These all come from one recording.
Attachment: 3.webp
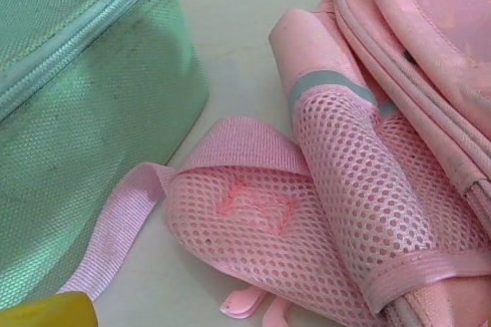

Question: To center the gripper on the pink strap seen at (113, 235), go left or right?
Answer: left

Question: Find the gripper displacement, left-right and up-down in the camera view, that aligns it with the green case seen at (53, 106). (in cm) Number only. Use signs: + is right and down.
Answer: [-8.6, -2.8]

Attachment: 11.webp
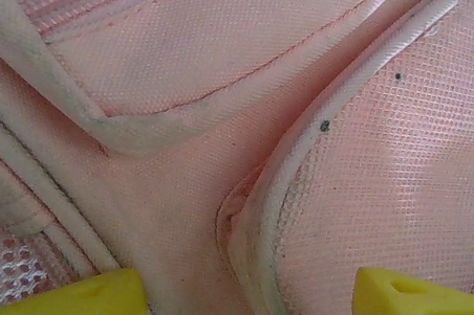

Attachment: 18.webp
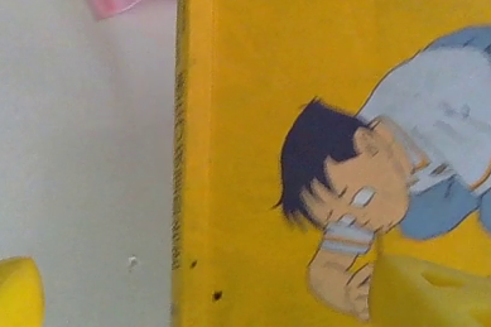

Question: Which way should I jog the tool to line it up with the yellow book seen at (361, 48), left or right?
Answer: right

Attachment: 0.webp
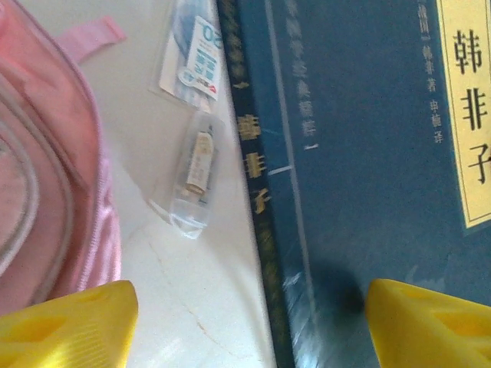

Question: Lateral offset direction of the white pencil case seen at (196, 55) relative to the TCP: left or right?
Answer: left

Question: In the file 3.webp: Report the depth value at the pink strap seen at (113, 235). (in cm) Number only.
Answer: 17.4

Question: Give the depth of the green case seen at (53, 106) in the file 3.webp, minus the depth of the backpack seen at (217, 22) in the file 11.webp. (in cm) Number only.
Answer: 4.9

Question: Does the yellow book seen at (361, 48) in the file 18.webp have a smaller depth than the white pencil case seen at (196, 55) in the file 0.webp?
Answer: yes

